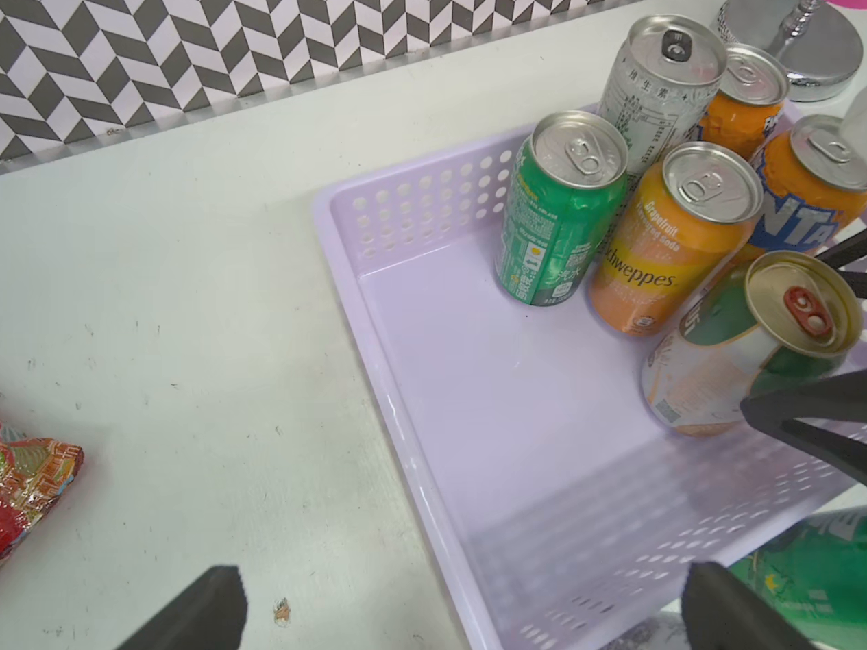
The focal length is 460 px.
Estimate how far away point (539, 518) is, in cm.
28.1
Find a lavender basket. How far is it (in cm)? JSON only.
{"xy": [573, 505], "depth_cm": 28.5}
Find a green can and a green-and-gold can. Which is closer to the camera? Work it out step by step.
Green can: pixel (568, 186), depth ≈ 24.7 cm
Green-and-gold can: pixel (769, 331), depth ≈ 21.3 cm
Comparison: 21.3 < 24.7
Closer to the camera: green-and-gold can
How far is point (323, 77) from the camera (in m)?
0.461
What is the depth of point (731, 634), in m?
0.074
